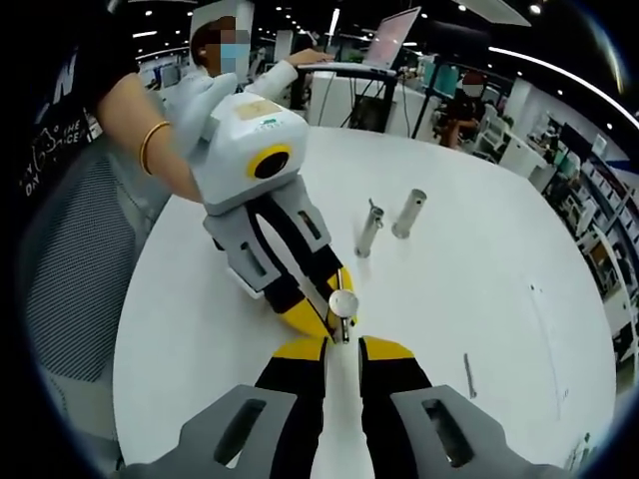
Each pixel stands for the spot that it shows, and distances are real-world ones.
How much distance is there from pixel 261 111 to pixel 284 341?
0.563 feet

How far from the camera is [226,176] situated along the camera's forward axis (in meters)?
0.10

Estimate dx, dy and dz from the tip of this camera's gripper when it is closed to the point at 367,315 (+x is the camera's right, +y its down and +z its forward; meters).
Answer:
(0.029, 0.007, 0.065)

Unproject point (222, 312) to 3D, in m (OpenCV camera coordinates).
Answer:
(-0.104, 0.065, 0.172)

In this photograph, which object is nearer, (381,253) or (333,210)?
(381,253)

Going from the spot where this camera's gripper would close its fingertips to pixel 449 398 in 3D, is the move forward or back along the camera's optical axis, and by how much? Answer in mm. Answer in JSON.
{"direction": "back", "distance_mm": 81}

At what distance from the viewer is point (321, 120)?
5.796 feet

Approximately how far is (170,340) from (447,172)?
569mm

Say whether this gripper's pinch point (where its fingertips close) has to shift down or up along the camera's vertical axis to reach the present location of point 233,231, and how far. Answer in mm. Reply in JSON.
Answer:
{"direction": "up", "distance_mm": 70}

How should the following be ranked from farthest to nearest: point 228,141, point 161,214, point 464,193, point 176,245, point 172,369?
point 464,193 → point 161,214 → point 176,245 → point 172,369 → point 228,141

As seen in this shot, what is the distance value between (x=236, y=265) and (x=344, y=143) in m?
0.39

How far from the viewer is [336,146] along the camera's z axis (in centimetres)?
41.2

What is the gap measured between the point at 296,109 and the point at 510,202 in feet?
11.43

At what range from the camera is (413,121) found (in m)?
1.67

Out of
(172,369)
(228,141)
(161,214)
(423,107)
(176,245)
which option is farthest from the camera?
(423,107)

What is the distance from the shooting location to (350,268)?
223 mm

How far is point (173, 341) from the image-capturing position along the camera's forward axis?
0.14 metres

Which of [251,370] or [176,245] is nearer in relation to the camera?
[251,370]

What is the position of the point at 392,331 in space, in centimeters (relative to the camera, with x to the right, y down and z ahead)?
(5.6, 8.3, 18.2)

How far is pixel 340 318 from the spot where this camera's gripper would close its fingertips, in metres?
0.01

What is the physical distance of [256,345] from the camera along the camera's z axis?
0.521 feet

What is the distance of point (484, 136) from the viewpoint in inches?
101.24

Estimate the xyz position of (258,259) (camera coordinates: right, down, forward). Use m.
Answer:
(-0.050, 0.011, 0.135)

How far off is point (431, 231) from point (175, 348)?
1.121 feet

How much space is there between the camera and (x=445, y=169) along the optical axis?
0.43 m

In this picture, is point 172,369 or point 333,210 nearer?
point 172,369

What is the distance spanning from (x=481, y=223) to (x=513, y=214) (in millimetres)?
180
